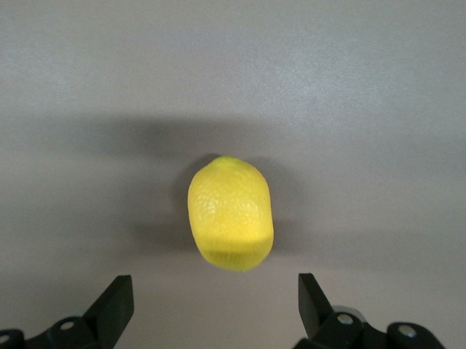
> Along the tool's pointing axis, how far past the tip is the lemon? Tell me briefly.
About 0.019 m, forward only.
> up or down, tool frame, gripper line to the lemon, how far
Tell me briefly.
A correction of 0.045 m up.
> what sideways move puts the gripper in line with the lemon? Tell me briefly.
Estimate: 0.007 m right.
